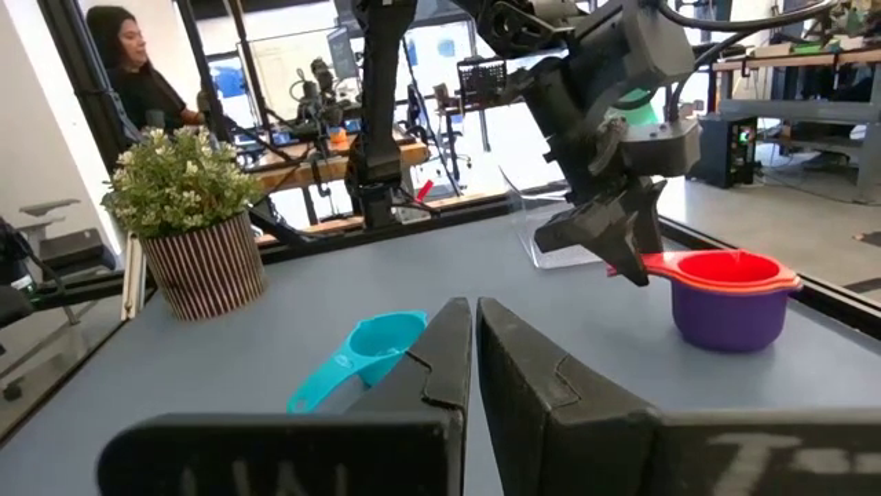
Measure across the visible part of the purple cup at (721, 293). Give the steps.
True size ≈ 8.4 cm
Endpoints: (721, 250), (721, 350)
Apparent size = 350 − 250 = 100 px
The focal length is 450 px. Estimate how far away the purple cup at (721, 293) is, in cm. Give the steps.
Distance from the camera = focal length × true size ÷ apparent size = 450 × 8.4 ÷ 100 = 37.8 cm
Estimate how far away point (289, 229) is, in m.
0.775
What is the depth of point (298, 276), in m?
0.678
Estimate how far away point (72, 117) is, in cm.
296.5
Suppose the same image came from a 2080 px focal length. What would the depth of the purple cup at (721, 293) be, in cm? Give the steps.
Distance from the camera = focal length × true size ÷ apparent size = 2080 × 8.4 ÷ 100 = 174.7 cm
